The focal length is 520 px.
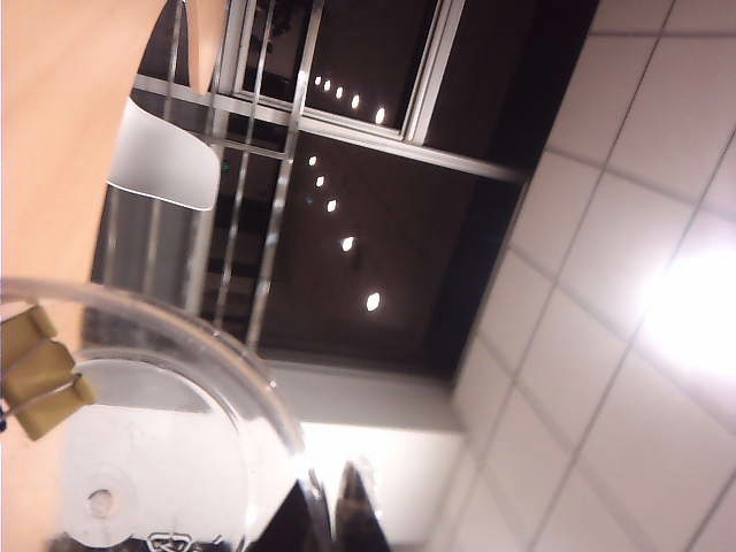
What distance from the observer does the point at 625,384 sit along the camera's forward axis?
203.2 cm

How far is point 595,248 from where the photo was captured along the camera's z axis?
2.326 meters

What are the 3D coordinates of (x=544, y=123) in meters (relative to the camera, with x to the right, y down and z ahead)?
(0.958, -0.850, 2.959)

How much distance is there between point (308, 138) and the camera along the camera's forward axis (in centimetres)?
303.4

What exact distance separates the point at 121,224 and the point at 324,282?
4.006ft

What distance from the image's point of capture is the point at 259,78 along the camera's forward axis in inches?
115.37

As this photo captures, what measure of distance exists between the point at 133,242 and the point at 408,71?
187.3 cm

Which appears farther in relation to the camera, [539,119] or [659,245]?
[539,119]

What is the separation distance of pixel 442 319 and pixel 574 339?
4.100ft

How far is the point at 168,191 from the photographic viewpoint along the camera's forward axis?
1905mm

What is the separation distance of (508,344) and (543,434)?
53.8cm

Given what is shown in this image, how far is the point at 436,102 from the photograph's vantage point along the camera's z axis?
3120mm

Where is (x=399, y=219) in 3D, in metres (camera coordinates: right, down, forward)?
(0.157, -0.347, 3.276)

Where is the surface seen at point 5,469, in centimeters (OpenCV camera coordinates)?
(-9.2, 4.9, 13.0)

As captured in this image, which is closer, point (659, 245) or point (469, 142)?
point (659, 245)

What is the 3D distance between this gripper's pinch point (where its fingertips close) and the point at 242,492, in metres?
0.052

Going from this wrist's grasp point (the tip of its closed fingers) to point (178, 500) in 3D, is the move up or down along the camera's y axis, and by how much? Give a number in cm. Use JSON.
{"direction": "down", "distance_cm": 2.2}

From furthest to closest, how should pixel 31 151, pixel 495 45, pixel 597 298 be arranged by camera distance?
1. pixel 495 45
2. pixel 597 298
3. pixel 31 151

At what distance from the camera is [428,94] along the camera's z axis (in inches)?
120.64

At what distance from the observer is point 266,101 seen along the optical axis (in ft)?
9.726

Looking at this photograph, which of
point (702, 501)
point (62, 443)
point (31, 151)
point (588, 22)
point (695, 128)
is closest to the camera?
point (62, 443)

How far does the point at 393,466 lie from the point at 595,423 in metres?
1.375

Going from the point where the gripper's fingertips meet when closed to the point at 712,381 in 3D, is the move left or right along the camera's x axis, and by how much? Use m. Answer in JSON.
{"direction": "right", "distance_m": 1.098}

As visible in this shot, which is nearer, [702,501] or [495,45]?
[702,501]

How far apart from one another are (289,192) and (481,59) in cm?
137.4

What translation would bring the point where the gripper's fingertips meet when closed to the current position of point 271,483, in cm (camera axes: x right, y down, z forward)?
(-1.7, 1.6, 3.8)

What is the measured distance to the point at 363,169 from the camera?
3.140m
